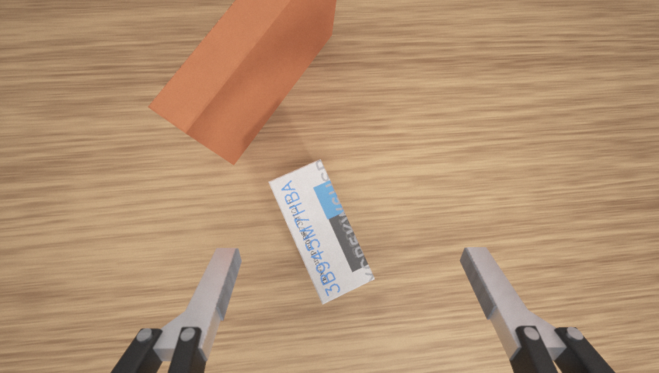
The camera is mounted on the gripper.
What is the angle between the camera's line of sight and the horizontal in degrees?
Roughly 83°
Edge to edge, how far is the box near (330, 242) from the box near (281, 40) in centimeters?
Roughly 3.4 centimetres
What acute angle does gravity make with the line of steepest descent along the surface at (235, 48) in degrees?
Roughly 90°
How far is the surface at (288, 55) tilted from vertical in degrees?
Roughly 0°
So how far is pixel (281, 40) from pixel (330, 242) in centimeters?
Roughly 11.6 centimetres
